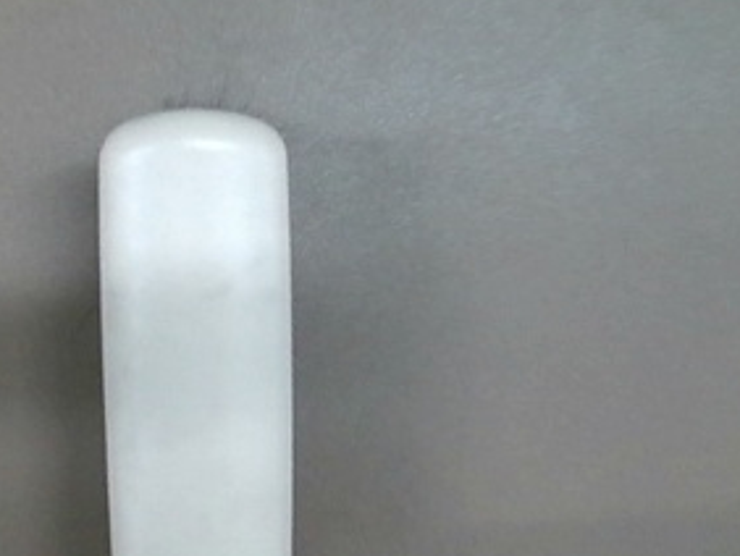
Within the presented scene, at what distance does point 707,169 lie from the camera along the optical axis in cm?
25.8

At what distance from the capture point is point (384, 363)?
249 mm

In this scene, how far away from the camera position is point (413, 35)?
24.6cm

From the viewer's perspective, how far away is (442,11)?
0.810ft

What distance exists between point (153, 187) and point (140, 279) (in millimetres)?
18

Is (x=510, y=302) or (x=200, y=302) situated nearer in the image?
(x=200, y=302)

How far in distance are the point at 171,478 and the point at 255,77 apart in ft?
0.322

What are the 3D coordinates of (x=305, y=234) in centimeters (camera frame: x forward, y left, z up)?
(24.5, 1.6, 1.0)

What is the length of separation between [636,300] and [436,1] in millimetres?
86

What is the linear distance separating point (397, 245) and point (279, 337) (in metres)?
0.051

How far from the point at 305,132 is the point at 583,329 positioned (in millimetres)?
82

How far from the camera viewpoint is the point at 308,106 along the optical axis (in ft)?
0.799

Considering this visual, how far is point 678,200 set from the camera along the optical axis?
0.843 feet

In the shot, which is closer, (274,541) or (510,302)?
(274,541)

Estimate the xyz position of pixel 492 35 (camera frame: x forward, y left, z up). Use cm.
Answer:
(24.9, -2.7, 5.6)

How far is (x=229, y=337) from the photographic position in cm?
19.9

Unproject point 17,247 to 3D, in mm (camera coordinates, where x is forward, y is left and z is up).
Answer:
(236, 84, 7)

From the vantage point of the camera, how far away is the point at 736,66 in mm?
257

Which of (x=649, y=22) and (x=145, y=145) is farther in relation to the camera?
(x=649, y=22)

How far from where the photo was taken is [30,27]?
23.4cm

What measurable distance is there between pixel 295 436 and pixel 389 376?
2.7 centimetres
